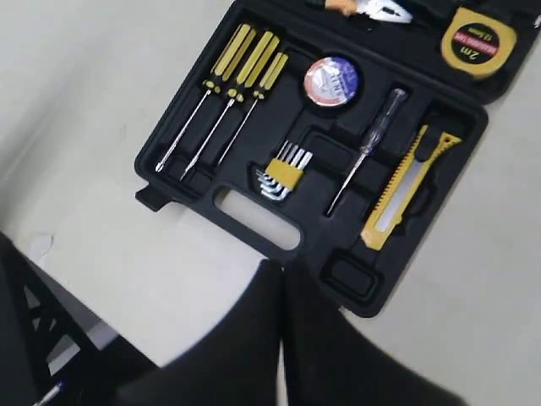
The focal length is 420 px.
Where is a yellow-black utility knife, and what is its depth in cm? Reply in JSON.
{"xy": [433, 141], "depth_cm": 38.5}
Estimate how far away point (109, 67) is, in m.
0.481
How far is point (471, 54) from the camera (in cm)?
38.0
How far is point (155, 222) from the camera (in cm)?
43.8
